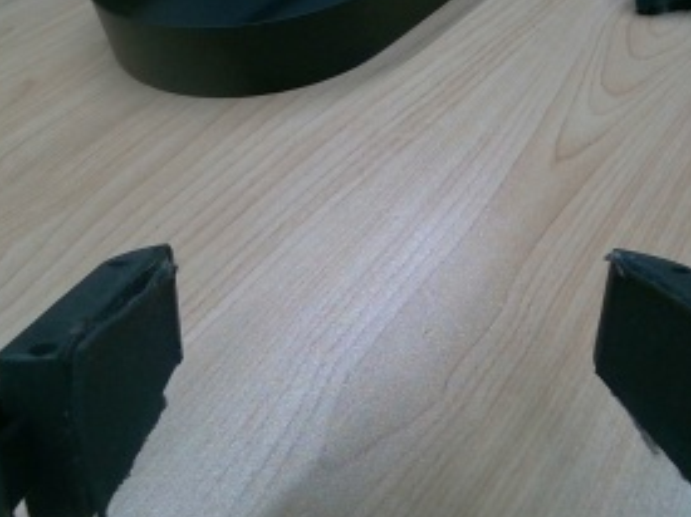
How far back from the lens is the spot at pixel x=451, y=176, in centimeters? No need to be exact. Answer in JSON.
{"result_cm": 18}
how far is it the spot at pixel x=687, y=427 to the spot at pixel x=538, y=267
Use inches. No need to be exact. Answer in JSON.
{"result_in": 3}
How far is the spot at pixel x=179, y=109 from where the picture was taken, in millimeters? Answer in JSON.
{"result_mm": 223}
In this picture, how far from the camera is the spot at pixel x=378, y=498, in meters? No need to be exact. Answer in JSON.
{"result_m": 0.12}
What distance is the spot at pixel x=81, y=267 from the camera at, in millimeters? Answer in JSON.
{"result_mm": 170}
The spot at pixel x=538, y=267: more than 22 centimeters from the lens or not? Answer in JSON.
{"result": false}
